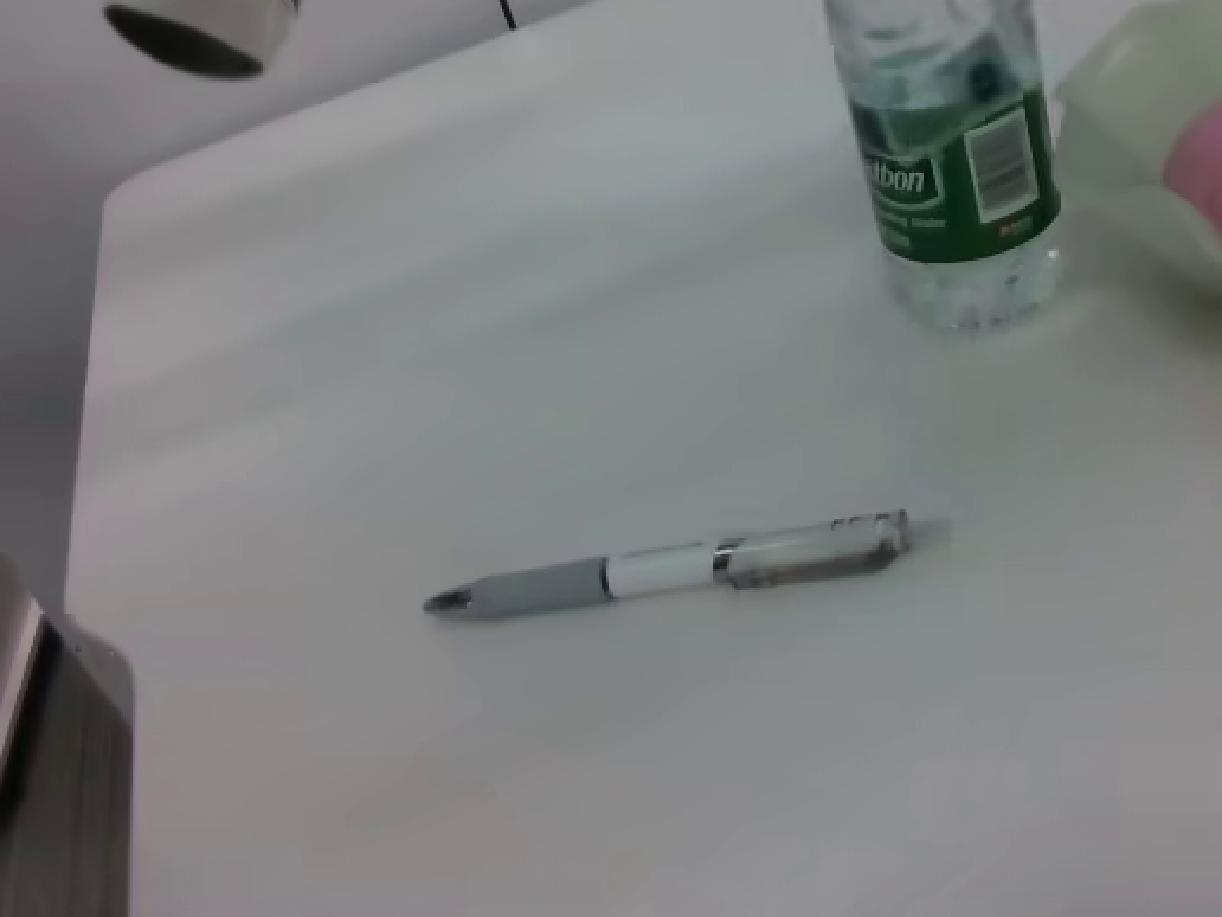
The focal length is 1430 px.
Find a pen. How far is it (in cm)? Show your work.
Location: (860, 543)
Opposite edges: (428, 613), (907, 537)
Apparent size = √((907 − 428)² + (613 − 537)²) = 485 px
Actual size ≈ 13.9 cm
Distance from the camera = focal length × actual size / apparent size = 1430 × 13.9 / 485 = 41.0 cm
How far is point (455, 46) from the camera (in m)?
0.838
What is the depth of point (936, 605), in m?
0.366
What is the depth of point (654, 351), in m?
0.501
